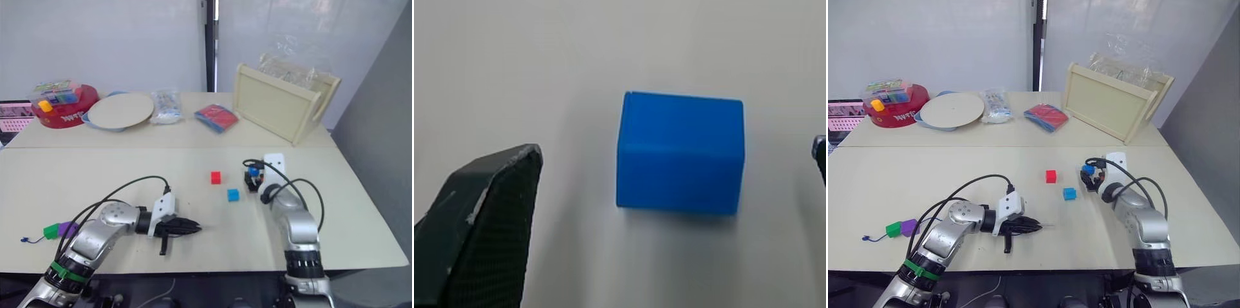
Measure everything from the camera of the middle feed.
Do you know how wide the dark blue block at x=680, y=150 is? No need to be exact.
0.03 m
